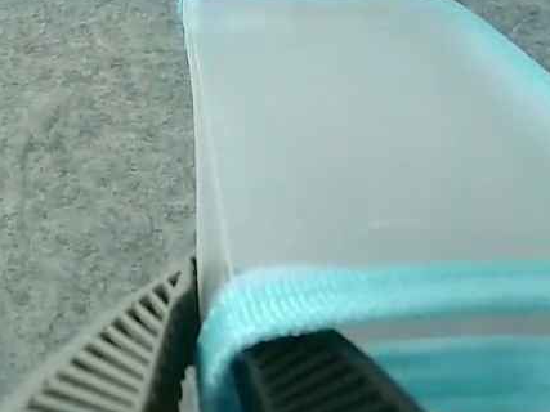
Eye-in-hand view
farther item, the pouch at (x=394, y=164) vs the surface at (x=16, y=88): The surface at (x=16, y=88).
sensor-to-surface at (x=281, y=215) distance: 0.212 meters.
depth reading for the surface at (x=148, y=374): 0.094 meters.
